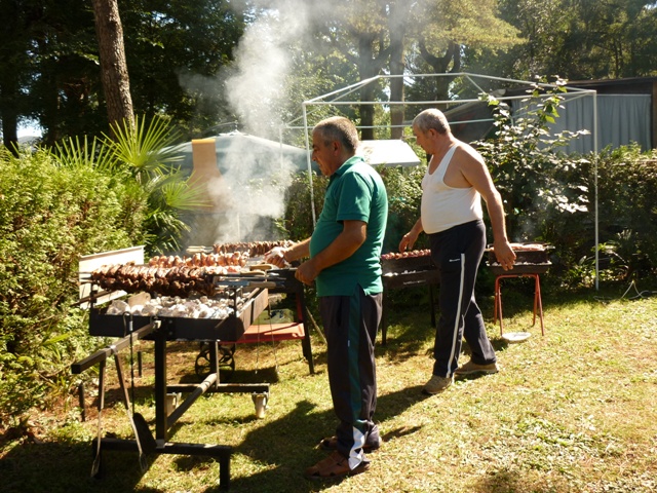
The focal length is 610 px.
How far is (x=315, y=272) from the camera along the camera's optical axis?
3455mm

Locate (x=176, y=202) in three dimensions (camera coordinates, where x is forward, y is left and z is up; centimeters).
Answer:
(718, 181, 52)

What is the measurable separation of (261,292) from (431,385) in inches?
63.6

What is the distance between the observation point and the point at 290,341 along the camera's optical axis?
6.98m

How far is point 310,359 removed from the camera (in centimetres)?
570

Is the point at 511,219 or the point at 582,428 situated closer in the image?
the point at 582,428

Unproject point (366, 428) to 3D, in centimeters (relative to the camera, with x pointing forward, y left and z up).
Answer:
(362, -23, -109)

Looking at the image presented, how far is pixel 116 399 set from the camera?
5051 millimetres

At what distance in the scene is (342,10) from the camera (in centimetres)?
1917

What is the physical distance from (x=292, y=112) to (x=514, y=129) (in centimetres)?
1841

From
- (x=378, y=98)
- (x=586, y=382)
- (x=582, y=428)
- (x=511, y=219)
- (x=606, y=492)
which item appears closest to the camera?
(x=606, y=492)

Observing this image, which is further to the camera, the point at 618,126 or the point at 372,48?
the point at 372,48

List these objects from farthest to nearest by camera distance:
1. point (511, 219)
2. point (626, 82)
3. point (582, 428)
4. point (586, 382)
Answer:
1. point (626, 82)
2. point (511, 219)
3. point (586, 382)
4. point (582, 428)

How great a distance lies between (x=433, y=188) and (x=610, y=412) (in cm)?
207

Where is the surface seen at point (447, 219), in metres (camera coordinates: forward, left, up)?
(4.75, -0.93, 0.21)

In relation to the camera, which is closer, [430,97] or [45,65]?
[45,65]

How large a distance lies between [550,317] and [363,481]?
15.0ft

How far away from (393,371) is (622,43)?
120 feet

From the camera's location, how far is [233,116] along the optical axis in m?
22.5

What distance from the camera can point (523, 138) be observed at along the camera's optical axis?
856 centimetres

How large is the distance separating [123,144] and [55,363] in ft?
10.6

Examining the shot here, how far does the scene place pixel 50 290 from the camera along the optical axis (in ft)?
14.9

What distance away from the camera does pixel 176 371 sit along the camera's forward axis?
5980 mm
